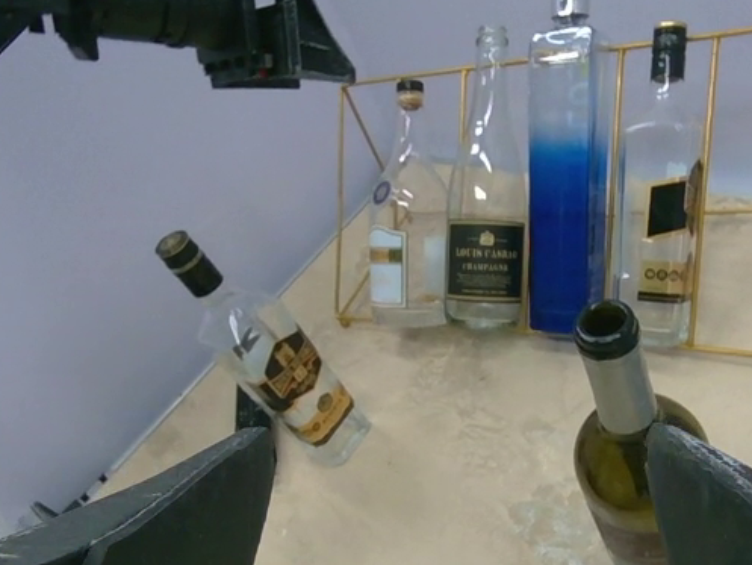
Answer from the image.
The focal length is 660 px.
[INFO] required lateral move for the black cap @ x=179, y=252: Left.
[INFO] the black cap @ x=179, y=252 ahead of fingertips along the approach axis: 32 centimeters.
